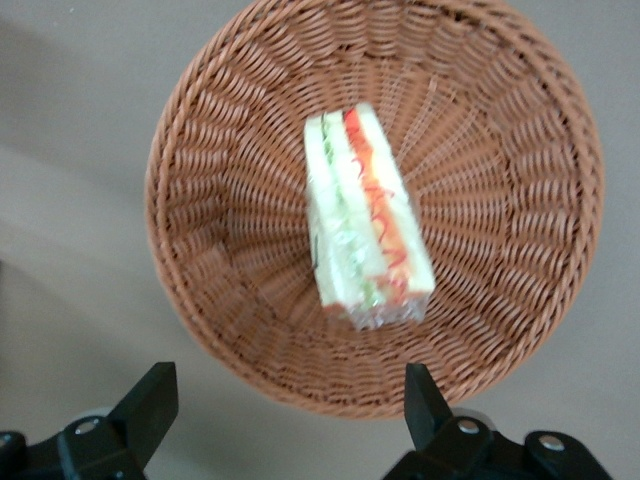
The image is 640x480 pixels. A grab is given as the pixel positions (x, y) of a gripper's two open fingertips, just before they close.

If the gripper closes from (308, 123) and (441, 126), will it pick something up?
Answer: No

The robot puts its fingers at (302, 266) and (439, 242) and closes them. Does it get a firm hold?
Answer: Yes

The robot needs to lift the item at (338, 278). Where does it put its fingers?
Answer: [[307, 259], [435, 241]]

